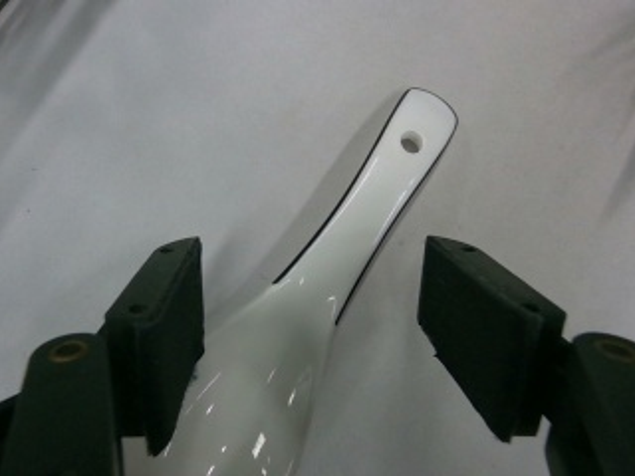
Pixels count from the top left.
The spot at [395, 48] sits 5.0 inches from the camera.
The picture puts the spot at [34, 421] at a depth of 1.8 inches.
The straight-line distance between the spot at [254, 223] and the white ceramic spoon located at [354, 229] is 1.1 inches.
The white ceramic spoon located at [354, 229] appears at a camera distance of 4.7 inches.
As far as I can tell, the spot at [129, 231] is 4.5 inches from the camera.
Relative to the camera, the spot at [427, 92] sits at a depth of 5.0 inches.
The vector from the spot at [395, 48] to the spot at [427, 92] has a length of 0.6 inches.
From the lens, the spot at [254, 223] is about 4.7 inches away.
